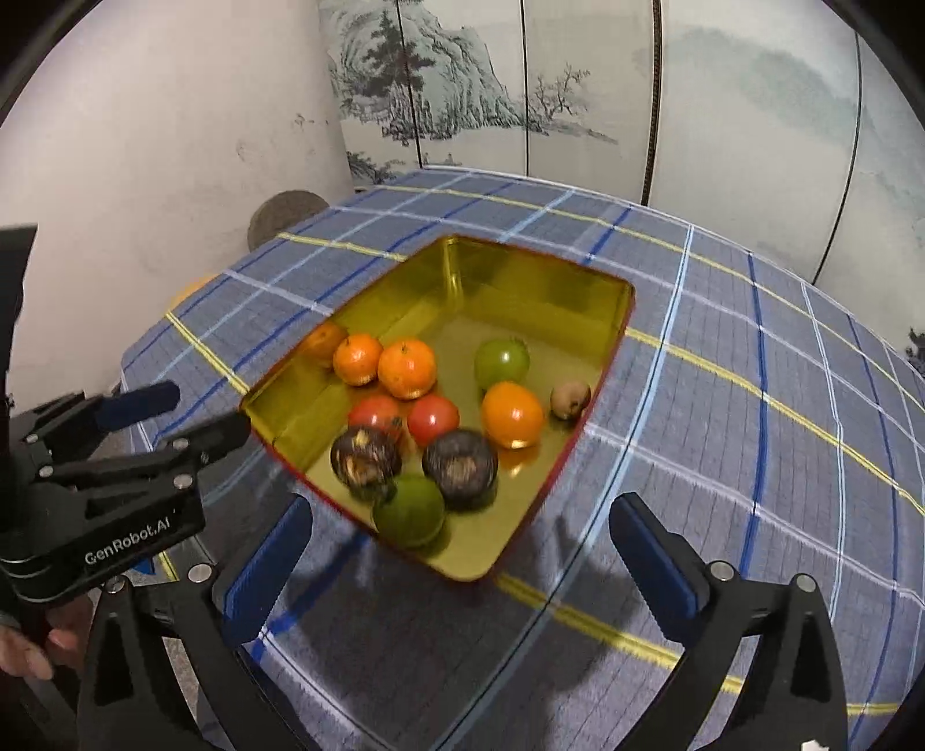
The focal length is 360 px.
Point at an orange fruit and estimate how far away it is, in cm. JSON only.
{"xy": [512, 413], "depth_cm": 19.1}
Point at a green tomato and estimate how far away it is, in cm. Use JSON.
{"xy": [499, 358], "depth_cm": 21.6}
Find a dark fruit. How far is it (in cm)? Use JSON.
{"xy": [461, 460], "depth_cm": 18.0}
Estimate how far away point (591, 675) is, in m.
0.122
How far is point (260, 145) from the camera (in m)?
1.140
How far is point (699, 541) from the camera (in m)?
0.157
